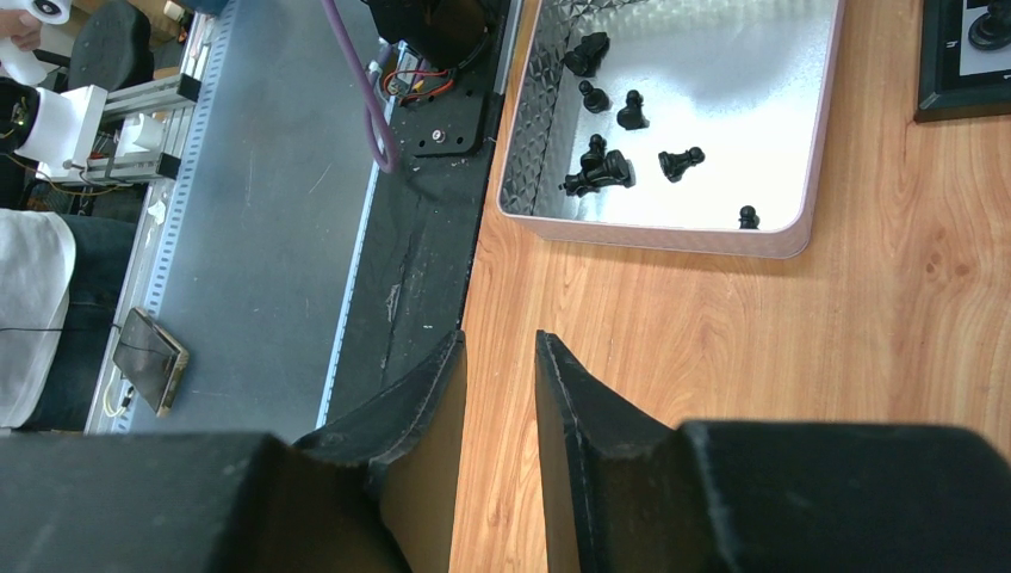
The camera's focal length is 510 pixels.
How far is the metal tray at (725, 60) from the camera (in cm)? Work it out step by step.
Physical size: about 17.8 cm
Edges: (517, 104), (824, 130)
Size in the image = sqrt((824 - 517)^2 + (130 - 104)^2) = 308 px
Distance from the camera = focal length * physical size / size in the image = 510 * 17.8 / 308 = 29.5 cm
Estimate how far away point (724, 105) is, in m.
0.305
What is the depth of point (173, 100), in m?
0.691
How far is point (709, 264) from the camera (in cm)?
29.5
